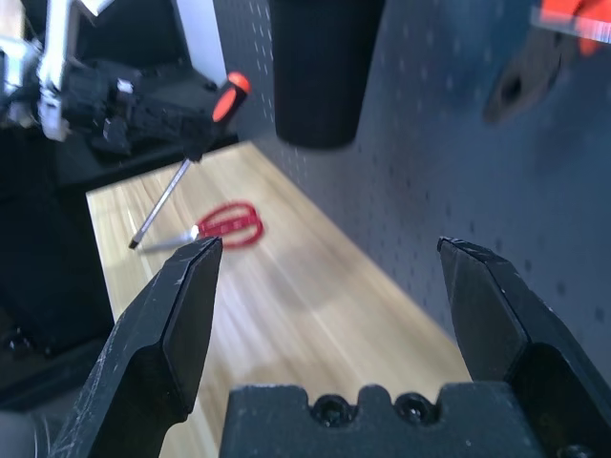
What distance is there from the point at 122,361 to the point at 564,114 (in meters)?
0.241

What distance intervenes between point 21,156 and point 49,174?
279mm

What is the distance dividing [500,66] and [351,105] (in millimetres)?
92

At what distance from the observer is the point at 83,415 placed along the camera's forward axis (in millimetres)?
65

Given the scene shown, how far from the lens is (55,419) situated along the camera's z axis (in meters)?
0.397

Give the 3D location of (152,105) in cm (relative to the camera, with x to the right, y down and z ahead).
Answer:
(-12.4, -10.1, 31.1)

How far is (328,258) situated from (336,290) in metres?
0.053

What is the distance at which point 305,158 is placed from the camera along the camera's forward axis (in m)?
0.520

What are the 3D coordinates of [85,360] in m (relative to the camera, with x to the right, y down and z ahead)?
(-0.551, 0.336, 0.948)

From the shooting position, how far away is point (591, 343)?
242 millimetres

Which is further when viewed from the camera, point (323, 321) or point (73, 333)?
point (73, 333)

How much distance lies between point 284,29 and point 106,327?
107.9cm

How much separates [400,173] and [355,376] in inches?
7.56

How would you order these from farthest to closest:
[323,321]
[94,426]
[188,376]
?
[323,321] → [188,376] → [94,426]

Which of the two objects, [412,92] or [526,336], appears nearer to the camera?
[526,336]

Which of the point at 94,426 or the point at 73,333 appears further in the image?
the point at 73,333

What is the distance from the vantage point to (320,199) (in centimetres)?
52.3

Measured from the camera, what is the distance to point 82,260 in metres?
0.906

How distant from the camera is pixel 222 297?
1.410 feet

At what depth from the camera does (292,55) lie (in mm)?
236

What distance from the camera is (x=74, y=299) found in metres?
0.963

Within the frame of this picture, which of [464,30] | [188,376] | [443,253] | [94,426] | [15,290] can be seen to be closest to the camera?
[94,426]

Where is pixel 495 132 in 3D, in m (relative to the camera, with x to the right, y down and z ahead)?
(0.126, -0.063, 0.250)
